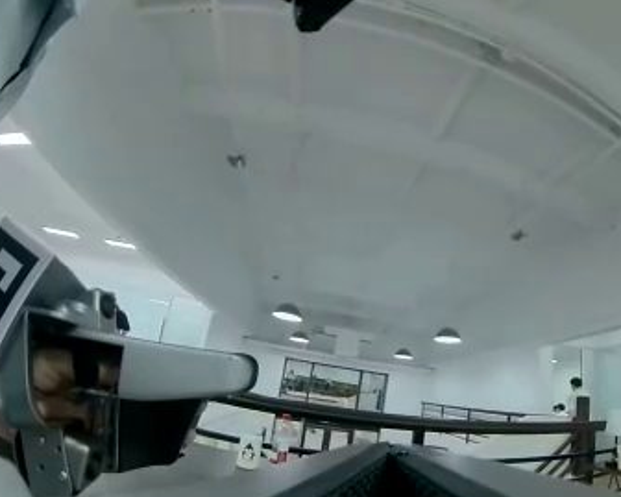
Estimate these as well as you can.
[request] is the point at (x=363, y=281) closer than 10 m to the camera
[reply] Yes
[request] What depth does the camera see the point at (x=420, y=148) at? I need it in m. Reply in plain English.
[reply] That's 2.82 m.
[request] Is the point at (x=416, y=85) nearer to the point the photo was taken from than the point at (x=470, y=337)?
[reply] Yes
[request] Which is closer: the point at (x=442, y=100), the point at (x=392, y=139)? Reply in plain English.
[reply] It looks like the point at (x=442, y=100) is nearer.
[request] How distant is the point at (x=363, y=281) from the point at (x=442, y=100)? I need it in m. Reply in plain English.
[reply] That's roughly 4.20 m.
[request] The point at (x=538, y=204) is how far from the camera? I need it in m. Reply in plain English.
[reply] That's 2.78 m.
